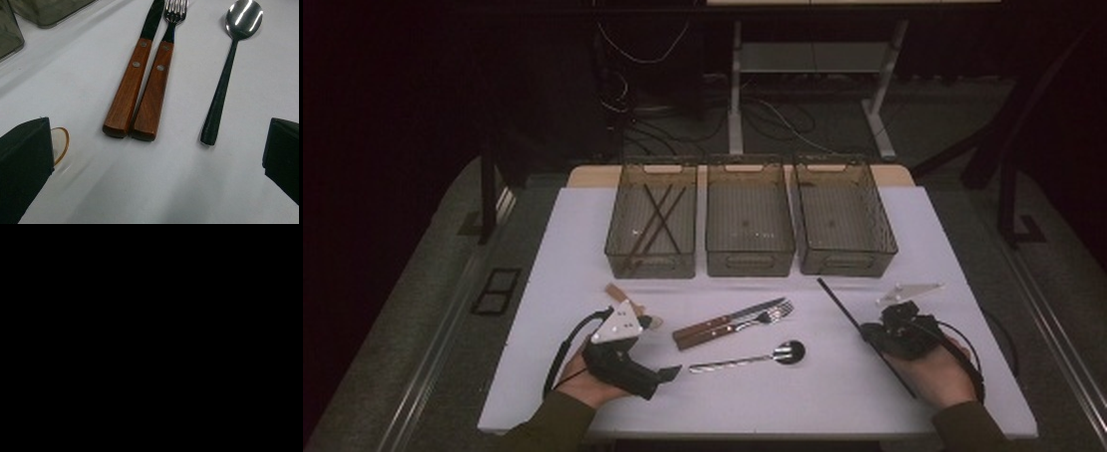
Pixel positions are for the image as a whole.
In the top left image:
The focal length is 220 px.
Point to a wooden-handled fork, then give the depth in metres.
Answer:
(156, 81), 0.161 metres

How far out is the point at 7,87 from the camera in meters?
0.152

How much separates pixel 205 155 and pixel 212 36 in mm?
134

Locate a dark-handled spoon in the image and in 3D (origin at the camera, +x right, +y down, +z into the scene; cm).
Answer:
(227, 66), at (6.8, -4.0, 19.0)

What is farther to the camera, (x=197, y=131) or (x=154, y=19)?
(x=154, y=19)

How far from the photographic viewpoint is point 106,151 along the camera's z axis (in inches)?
5.16

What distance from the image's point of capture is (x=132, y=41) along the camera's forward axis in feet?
0.655

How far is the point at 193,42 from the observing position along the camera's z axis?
0.684 ft

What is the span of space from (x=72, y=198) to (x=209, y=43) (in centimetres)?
17.9

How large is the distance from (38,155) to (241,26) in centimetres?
22.0

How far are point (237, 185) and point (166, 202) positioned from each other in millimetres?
44

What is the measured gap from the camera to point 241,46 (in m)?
0.213

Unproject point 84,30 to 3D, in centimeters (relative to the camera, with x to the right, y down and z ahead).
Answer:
(-6.3, -7.8, 20.2)

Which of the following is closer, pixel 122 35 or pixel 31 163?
pixel 31 163

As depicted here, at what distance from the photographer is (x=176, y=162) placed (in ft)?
0.433

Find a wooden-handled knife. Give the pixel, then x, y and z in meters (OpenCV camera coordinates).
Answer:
[134,75], at (-0.012, -0.028, 0.161)

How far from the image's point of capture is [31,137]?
0.069 meters

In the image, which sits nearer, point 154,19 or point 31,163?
point 31,163

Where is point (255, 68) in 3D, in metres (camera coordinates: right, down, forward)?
(0.094, -0.039, 0.195)

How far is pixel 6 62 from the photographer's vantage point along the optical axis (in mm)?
167
